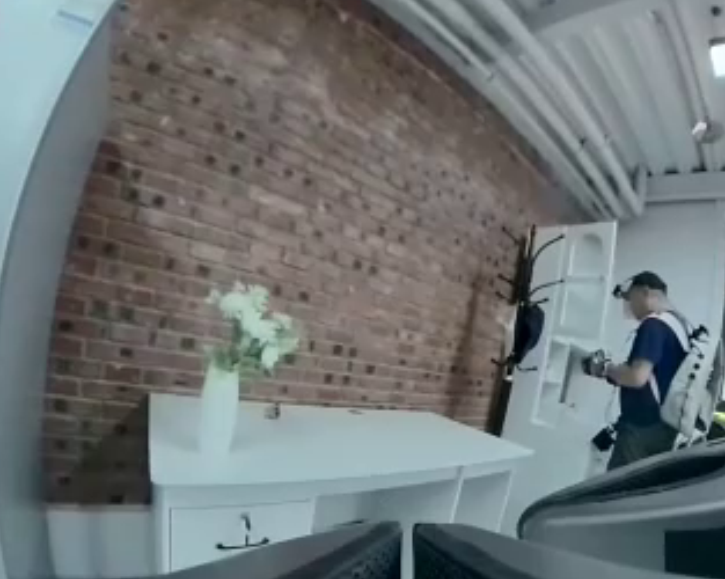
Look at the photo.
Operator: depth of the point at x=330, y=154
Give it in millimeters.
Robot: The depth is 1353 mm.
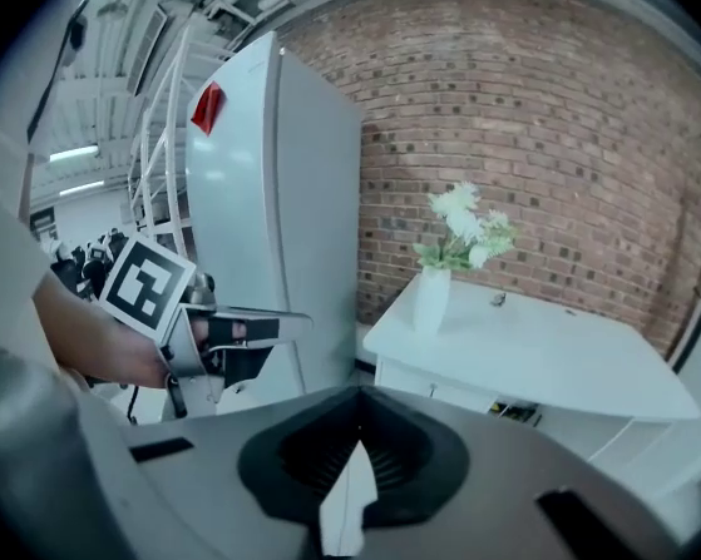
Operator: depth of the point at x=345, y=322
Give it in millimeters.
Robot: The depth is 971 mm.
